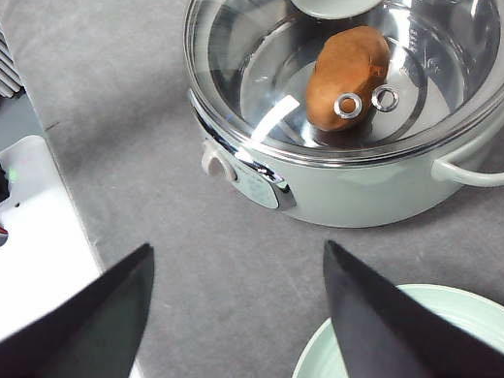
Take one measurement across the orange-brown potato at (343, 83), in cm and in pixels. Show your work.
True size ~ 9.0 cm
Edge pixels: (321, 129), (372, 28)
Apparent size = sqrt((372 - 321)**2 + (129 - 28)**2) = 113 px
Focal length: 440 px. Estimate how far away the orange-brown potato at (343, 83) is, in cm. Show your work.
Depth = focal length * true size / apparent size = 440 * 9.0 / 113 = 35.0 cm
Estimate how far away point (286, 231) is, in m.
0.392
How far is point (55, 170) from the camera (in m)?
0.482
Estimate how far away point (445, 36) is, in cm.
36.8
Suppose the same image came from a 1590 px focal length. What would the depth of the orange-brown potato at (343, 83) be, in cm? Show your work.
Depth = focal length * true size / apparent size = 1590 * 9.0 / 113 = 126.6 cm
